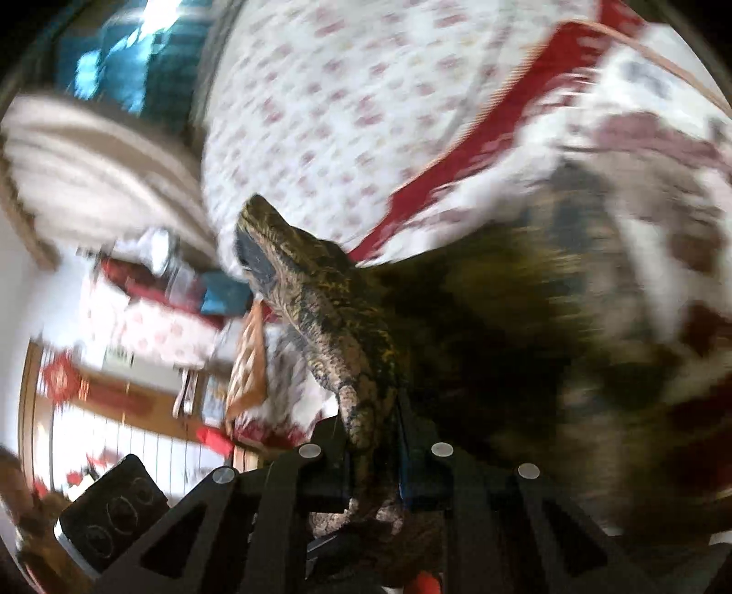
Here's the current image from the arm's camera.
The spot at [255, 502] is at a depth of 6.0 cm.
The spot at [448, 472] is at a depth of 6.4 cm.
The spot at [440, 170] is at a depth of 40.5 cm.
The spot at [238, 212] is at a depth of 80.3 cm.
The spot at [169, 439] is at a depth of 162.4 cm.
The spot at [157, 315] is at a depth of 137.6 cm.
